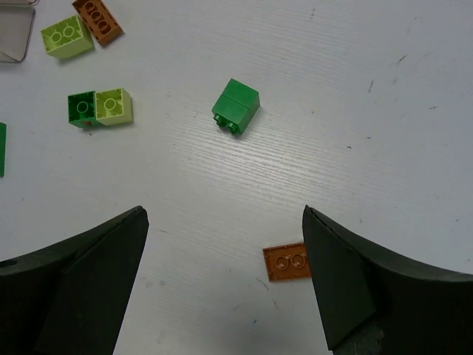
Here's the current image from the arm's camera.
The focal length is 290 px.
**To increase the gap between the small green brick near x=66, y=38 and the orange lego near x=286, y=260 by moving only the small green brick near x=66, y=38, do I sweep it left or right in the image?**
left

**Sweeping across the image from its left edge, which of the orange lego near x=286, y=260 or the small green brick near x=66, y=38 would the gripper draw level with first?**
the small green brick

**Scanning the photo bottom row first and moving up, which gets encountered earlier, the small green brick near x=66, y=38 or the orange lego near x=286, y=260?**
the orange lego

